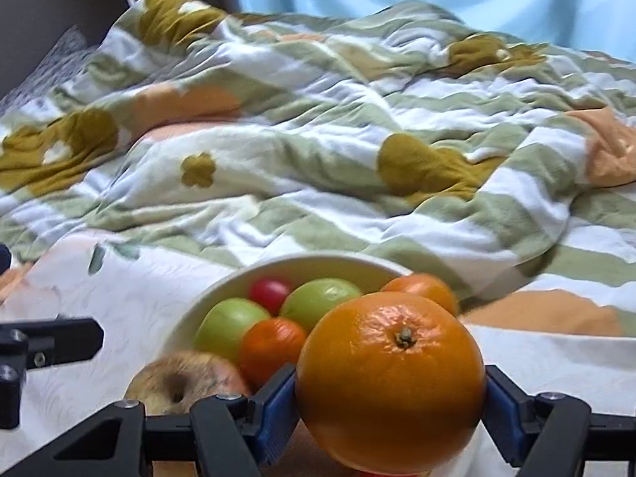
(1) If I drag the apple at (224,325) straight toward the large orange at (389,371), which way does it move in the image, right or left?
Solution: Right.
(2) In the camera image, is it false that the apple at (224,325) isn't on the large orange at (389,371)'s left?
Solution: Yes.
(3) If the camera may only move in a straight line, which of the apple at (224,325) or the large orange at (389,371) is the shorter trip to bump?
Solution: The large orange.
